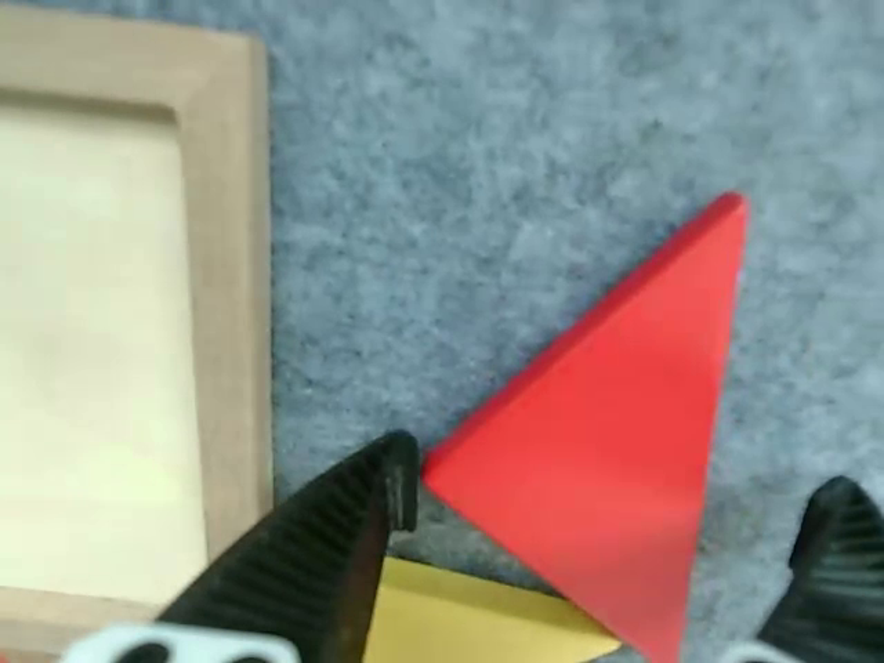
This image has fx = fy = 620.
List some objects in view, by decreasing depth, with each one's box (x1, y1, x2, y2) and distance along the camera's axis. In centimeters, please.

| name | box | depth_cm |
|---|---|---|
| yellow block | [365, 557, 620, 663] | 12.1 |
| wooden tray | [0, 6, 271, 653] | 11.3 |
| red triangle block | [424, 193, 747, 663] | 10.7 |

